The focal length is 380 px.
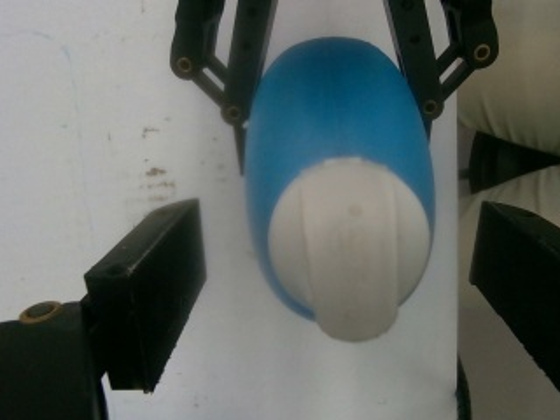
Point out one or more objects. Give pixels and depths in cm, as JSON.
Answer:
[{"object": "blue bottle", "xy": [336, 112], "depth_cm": 9.4}, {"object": "white cap", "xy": [350, 254], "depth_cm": 8.3}]

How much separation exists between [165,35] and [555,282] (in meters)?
0.310

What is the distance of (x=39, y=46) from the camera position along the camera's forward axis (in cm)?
31.6

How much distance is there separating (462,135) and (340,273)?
508 millimetres

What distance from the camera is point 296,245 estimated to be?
86 millimetres

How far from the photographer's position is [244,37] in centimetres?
12.5

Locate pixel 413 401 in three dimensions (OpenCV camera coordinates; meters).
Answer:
(0.111, 0.159, 0.307)

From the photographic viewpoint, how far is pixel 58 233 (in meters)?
0.331

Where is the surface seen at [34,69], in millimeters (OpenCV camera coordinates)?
(-199, -114, 318)

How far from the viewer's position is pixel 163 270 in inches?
3.22

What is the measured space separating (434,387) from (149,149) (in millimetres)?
303

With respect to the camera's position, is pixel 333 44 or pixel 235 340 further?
pixel 235 340

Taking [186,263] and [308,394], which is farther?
[308,394]

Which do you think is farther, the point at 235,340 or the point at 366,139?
the point at 235,340

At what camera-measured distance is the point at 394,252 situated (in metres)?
0.082

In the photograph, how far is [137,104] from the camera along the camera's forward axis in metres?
0.310

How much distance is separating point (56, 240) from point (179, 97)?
0.529 ft

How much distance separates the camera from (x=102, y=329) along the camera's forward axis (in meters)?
0.072
